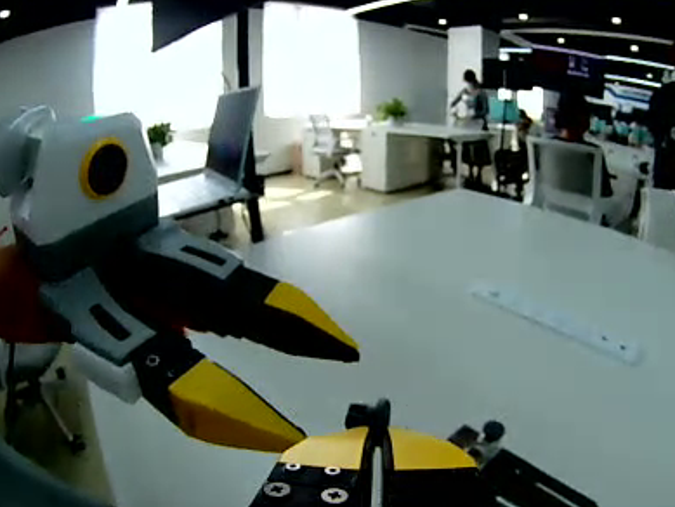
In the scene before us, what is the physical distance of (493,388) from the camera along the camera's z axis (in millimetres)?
379

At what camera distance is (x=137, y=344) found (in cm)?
12.2

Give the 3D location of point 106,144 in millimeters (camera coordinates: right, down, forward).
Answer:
(-104, -48, 136)

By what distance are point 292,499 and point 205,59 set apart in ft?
15.286

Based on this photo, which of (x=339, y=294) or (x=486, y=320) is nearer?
(x=486, y=320)

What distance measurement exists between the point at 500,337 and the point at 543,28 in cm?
676.9

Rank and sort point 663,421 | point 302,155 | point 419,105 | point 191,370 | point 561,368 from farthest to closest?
point 419,105 → point 302,155 → point 561,368 → point 663,421 → point 191,370

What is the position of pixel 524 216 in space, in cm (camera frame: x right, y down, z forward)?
(53.3, -10.8, 95.3)

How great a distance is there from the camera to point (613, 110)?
436.5cm

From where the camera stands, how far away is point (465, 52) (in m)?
5.390

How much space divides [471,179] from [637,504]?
170.36 inches

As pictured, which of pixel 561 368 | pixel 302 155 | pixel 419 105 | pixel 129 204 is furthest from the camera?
pixel 419 105

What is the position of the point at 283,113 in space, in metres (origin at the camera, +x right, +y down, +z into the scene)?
(-0.755, -1.893, 4.731)

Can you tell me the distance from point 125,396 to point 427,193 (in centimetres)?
429.4

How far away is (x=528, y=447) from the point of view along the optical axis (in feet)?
0.961

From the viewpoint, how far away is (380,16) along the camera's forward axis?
508.8 centimetres

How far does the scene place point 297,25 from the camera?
4.398 meters

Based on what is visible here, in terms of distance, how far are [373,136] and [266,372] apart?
3.953 m

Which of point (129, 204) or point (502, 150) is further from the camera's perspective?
point (502, 150)

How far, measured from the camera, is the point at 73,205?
12.8 centimetres

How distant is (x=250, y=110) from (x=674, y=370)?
3.109 ft

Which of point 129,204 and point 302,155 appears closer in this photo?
point 129,204

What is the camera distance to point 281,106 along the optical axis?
4682mm
